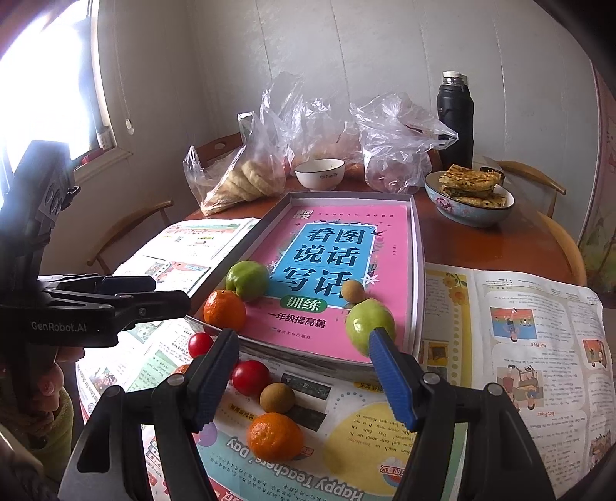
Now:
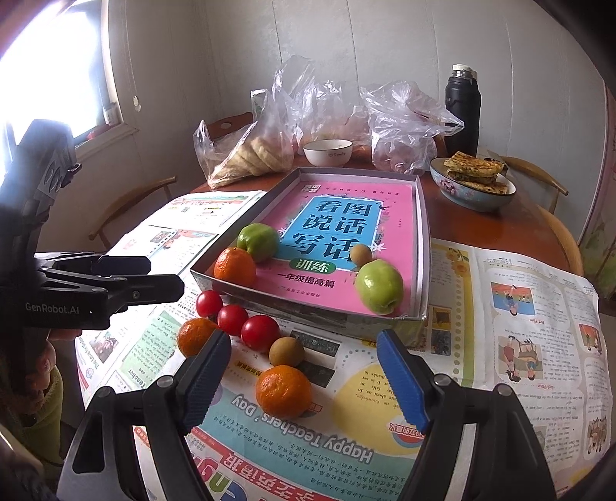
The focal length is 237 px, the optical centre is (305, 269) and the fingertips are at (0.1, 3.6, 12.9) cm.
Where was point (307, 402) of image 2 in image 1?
[298, 446]
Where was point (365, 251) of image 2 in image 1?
[357, 287]
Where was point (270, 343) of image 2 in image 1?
[260, 389]
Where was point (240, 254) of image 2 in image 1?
[228, 297]
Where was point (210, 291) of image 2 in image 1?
[201, 333]
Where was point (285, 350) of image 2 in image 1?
[275, 397]
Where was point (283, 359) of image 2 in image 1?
[273, 406]
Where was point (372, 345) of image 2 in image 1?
[364, 387]
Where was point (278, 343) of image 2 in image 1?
[268, 390]
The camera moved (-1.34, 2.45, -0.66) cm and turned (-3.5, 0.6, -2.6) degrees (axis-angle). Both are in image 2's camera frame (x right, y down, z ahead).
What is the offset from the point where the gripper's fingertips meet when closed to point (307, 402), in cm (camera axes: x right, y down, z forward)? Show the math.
In image 1: (298, 446)
Lens distortion: too large to triangulate
Depth by eye: about 14.0 cm
Right of the camera: about 0.1 cm
Down from the camera: about 8.8 cm
Offset = (right, down, depth) - fingertips = (0.1, 8.8, 14.0) - (0.1, 3.6, 12.9) = (0.0, 5.2, 1.1) cm
Would closing now pinch that exact spot? no
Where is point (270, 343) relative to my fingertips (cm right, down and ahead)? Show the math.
In image 1: (260, 389)
Lens distortion: too large to triangulate
Depth by eye: about 18.0 cm
Right of the camera: about -2.8 cm
Down from the camera: about 5.9 cm
Offset = (right, down, depth) - fingertips = (-2.8, 5.9, 18.0) - (0.1, 3.6, 12.9) = (-2.9, 2.3, 5.1) cm
Would closing now pinch that exact spot? no
